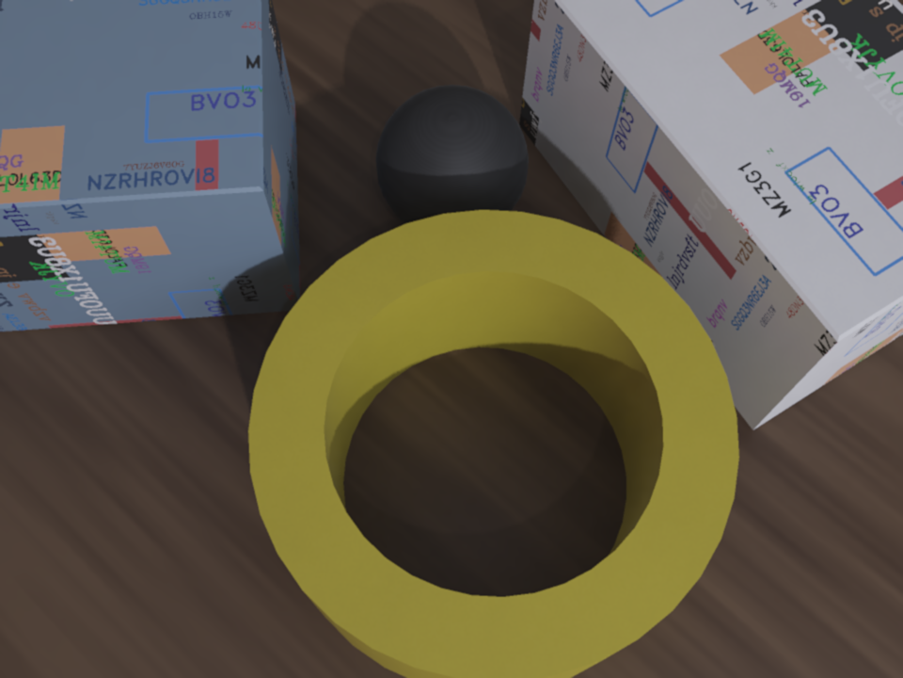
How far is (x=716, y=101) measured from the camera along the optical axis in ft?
0.779

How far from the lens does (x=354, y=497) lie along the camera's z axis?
0.266 meters

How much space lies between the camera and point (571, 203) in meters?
0.301

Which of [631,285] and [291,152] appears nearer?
[631,285]

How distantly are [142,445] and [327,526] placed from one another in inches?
3.19

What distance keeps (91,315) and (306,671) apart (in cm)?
11.4

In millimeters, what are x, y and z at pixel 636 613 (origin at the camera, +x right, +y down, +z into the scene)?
(39, 57, 208)

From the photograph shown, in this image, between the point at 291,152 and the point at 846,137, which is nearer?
the point at 846,137

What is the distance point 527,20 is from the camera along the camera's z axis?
1.073 ft

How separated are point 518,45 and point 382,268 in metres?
0.122

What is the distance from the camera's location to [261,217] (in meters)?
0.236

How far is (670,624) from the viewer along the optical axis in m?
0.254

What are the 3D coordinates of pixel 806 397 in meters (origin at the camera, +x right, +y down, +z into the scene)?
(0.099, 0.016, 0.278)

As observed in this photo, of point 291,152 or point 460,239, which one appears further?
point 291,152

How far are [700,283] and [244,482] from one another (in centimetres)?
13.1

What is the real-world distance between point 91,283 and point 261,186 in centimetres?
6.5

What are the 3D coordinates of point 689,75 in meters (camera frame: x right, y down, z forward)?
(0.057, -0.063, 0.240)

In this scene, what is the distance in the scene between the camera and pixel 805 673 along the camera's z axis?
0.818ft

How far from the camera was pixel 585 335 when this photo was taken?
0.251 metres

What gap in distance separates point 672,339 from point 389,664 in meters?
0.099

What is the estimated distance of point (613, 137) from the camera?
0.848 feet
